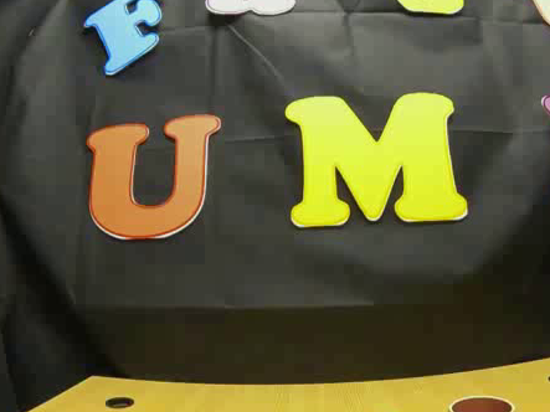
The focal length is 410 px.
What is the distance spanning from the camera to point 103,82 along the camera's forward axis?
81.7 centimetres

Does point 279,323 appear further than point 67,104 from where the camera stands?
No

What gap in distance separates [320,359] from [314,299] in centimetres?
13.0

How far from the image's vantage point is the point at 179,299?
70.1 cm

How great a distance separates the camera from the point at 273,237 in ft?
2.386

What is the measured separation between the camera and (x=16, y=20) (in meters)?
0.751

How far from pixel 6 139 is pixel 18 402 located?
2.056 ft

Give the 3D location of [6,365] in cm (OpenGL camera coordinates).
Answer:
(-54.0, -33.6, -59.7)

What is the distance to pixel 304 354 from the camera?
67.9 centimetres

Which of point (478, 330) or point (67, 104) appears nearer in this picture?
point (478, 330)

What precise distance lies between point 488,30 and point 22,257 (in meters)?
1.195

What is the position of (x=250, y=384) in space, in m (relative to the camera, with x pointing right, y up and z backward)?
(-0.048, -0.379, -0.678)

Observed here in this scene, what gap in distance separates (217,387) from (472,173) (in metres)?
0.679

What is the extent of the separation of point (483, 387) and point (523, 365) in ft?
0.553

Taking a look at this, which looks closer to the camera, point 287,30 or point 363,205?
point 363,205

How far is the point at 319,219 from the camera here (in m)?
0.729

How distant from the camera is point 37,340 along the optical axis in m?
0.664

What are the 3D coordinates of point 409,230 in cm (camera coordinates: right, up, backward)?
(25.0, -4.6, -71.1)

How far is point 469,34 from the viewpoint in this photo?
790 mm

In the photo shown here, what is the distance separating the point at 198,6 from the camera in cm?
85.7

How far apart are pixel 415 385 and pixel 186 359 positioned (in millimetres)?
434
